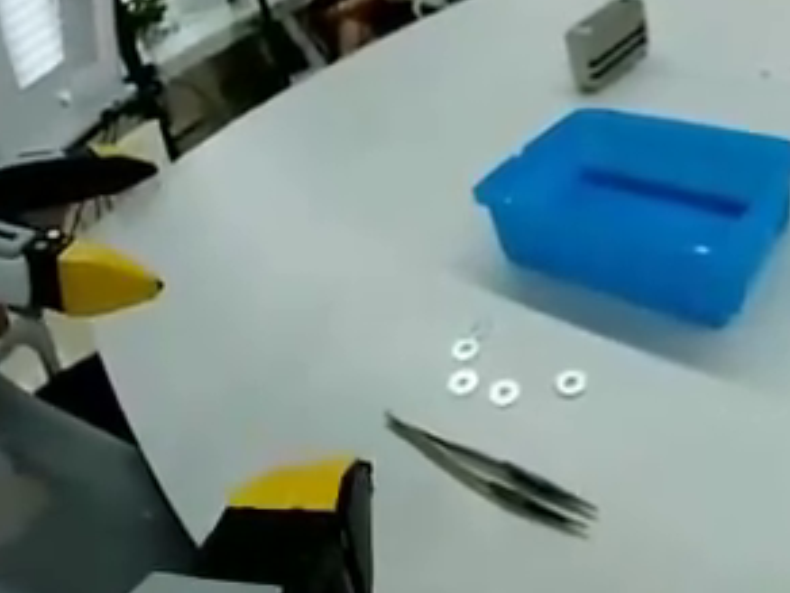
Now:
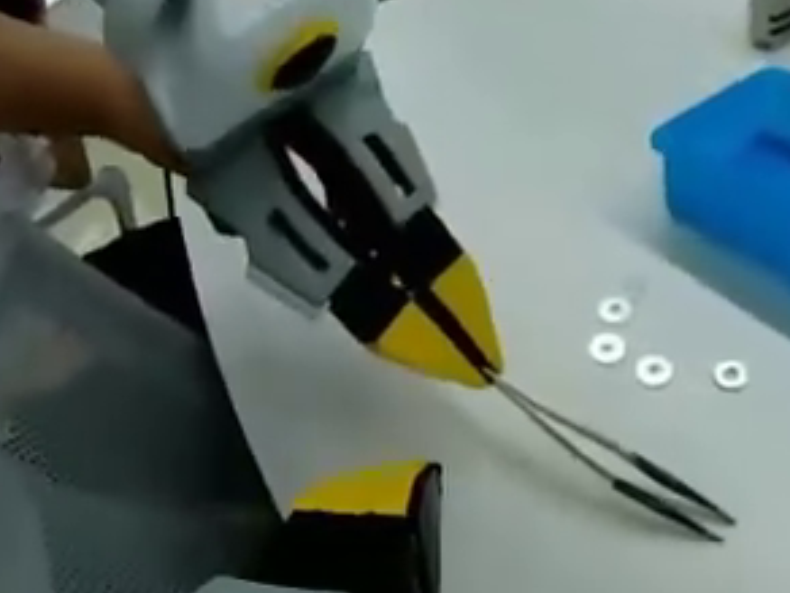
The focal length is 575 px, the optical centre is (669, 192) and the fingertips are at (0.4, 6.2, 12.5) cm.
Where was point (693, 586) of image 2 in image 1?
[569, 572]
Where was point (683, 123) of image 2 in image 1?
[502, 174]
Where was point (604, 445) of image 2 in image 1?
[474, 459]
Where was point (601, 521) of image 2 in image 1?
[480, 526]
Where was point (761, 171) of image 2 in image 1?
[583, 203]
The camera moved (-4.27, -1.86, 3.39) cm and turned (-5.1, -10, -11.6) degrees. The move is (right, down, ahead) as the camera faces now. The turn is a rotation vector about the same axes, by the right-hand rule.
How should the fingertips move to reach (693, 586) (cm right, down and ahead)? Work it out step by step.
Same point in image 1: (569, 572)
Lens distortion: too large to triangulate
Depth ≈ 17.2 cm
Right of the camera ≈ 0.9 cm
Down from the camera ≈ 14.2 cm
Offset = (right, down, depth) − fingertips = (0.9, 14.2, 17.2) − (0.4, 6.2, 12.5) = (0.5, 8.0, 4.7) cm
Between the fingers? no
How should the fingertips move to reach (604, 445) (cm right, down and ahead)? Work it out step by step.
Same point in image 1: (474, 459)
Lens distortion: too large to triangulate
Depth ≈ 20.9 cm
Right of the camera ≈ -2.5 cm
Down from the camera ≈ 9.9 cm
Offset = (right, down, depth) − fingertips = (-2.5, 9.9, 20.9) − (0.4, 6.2, 12.5) = (-2.9, 3.7, 8.4) cm
Between the fingers? no
